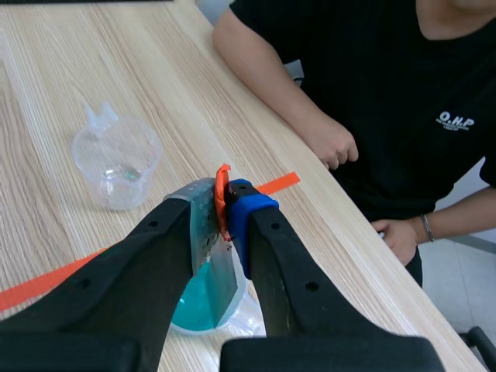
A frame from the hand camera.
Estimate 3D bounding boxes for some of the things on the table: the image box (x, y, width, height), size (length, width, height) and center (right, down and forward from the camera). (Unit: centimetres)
clear plastic cup: [71, 103, 90, 107]; [10.8, 9.2, 8.1]; [-16.1, -2.8, 38.6] cm

